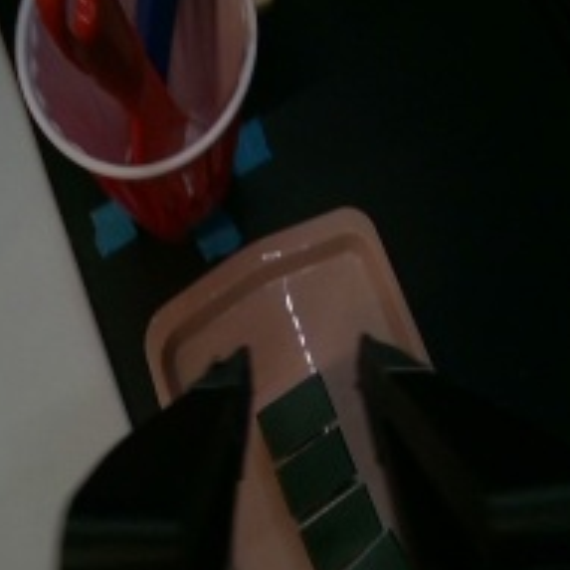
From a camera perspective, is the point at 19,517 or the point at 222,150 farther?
the point at 19,517

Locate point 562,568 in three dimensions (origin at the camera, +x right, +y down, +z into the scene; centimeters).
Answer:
(4.3, 3.3, 7.0)

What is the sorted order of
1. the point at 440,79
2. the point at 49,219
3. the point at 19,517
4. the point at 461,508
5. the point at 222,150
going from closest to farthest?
the point at 461,508
the point at 222,150
the point at 19,517
the point at 49,219
the point at 440,79

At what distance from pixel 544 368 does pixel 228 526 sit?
255 mm

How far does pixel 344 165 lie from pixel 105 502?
0.272m

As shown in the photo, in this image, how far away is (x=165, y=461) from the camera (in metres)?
0.082

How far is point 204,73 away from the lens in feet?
0.893

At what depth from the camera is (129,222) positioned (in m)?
0.303

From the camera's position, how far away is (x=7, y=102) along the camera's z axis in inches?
12.57

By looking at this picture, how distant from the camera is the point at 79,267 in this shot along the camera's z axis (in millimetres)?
295

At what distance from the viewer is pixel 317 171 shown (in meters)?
0.319

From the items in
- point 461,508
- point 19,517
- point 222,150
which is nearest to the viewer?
point 461,508

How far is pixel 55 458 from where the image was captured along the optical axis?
26.6 cm

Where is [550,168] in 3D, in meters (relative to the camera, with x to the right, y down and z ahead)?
(0.187, -0.061, 0.329)

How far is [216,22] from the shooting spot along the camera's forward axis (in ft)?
0.836

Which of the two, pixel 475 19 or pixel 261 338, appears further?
pixel 475 19

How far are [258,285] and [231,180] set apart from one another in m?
0.058

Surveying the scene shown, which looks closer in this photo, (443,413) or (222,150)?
(443,413)

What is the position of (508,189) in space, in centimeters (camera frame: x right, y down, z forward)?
(15.5, -4.9, 32.4)

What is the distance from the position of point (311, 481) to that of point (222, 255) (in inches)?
4.80

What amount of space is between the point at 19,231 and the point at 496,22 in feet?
1.175

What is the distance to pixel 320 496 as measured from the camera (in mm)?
240

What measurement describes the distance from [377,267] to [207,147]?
0.136 metres
